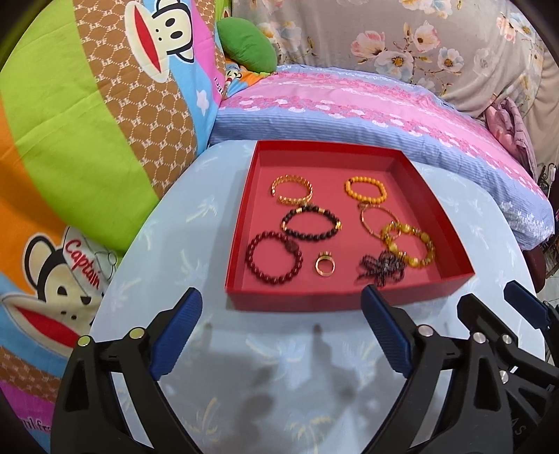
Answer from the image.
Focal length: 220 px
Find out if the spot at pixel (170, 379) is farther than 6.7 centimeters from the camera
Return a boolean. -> true
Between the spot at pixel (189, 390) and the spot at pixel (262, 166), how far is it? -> 32.0 centimeters
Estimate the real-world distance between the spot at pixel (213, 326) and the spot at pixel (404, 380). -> 18.8 centimeters
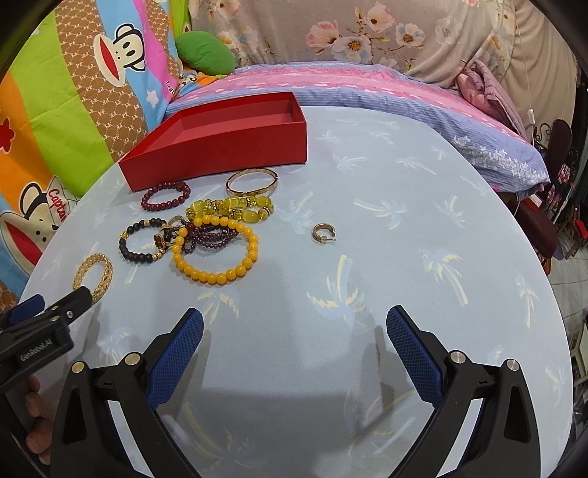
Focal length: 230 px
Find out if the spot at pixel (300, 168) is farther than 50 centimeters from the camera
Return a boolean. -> false
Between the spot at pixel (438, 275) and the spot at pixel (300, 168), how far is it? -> 18.0 centimeters
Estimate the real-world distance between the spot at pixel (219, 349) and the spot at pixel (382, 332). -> 9.8 centimeters
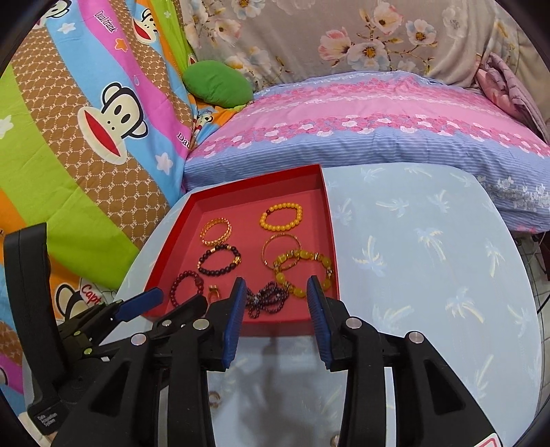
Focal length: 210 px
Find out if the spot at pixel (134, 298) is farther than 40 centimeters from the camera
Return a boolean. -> false
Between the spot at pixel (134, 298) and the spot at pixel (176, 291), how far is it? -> 12.5 centimeters
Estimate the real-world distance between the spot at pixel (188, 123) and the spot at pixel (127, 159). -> 29.1 centimeters
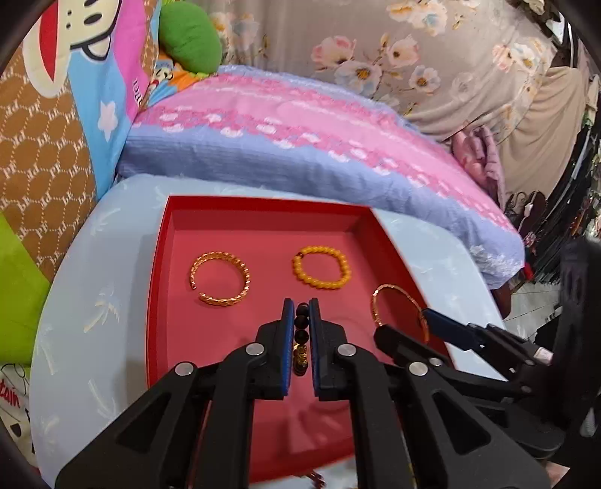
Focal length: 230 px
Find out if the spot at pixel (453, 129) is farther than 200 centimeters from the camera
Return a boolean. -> false
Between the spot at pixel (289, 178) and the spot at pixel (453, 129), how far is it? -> 111.6 centimeters
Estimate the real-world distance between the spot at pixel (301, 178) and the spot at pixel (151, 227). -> 24.3 centimeters
